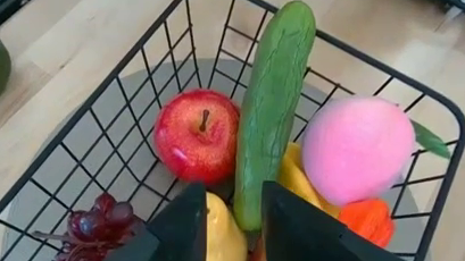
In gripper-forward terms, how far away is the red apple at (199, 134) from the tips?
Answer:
Roughly 18.0 centimetres.
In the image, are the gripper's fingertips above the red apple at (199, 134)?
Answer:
No.
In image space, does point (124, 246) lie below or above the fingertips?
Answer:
Below.
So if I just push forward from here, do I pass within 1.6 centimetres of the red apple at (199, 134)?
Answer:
no
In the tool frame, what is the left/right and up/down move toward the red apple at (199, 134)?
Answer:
Left 0.4 centimetres; down 3.9 centimetres.
